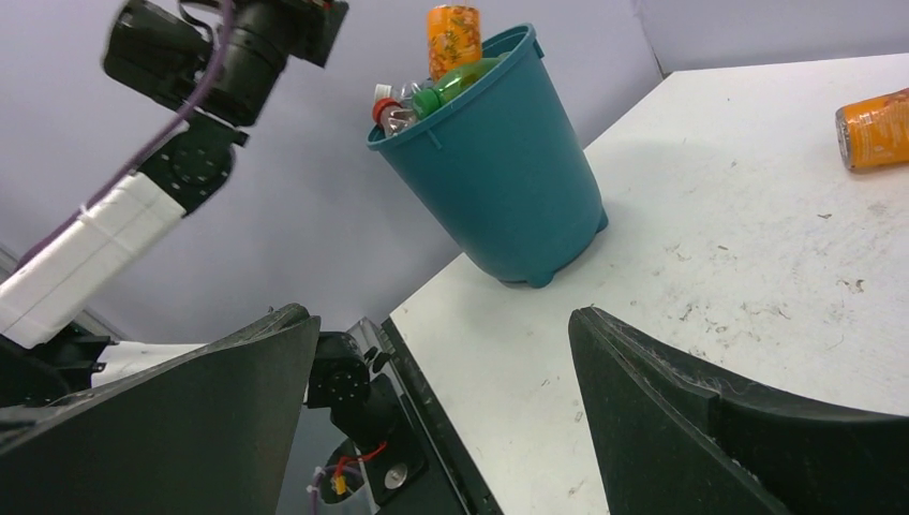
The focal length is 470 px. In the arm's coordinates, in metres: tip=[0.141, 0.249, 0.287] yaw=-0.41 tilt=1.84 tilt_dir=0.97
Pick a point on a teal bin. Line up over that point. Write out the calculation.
Teal bin: at (487, 160)
Spot straight below the gripper: below the image
Gap right in the image ≈ -0.006 m
Gap up in the image ≈ 0.371 m
Image right, in the arm's axes = (cos(yaw), sin(yaw)) = (cos(-0.41), sin(-0.41)) = (0.917, -0.399)
Image up, in the arm's axes = (-sin(yaw), cos(yaw)) = (0.399, 0.917)
Move = gap right · image right + gap up · image up = -0.006 · (0.917, -0.399) + 0.371 · (0.399, 0.917) = (0.143, 0.343) m
Goal = tip + move = (0.141, 0.249) + (0.143, 0.343) = (0.284, 0.592) m
Length of the move = √(0.143² + 0.343²) = 0.372 m
Lined up already (within 0.02 m)? 0.372 ≥ 0.02, so no
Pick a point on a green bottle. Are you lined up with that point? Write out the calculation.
Green bottle: at (459, 79)
Spot straight below the gripper: below the image
Gap right in the image ≈ 0.011 m
Gap up in the image ≈ 0.398 m
Image right, in the arm's axes = (cos(yaw), sin(yaw)) = (cos(-0.41), sin(-0.41)) = (0.917, -0.399)
Image up, in the arm's axes = (-sin(yaw), cos(yaw)) = (0.399, 0.917)
Move = gap right · image right + gap up · image up = 0.011 · (0.917, -0.399) + 0.398 · (0.399, 0.917) = (0.169, 0.361) m
Goal = tip + move = (0.141, 0.249) + (0.169, 0.361) = (0.310, 0.610) m
Length of the move = √(0.169² + 0.361²) = 0.399 m
Lined up (within 0.02 m)? 0.399 ≥ 0.02, so no
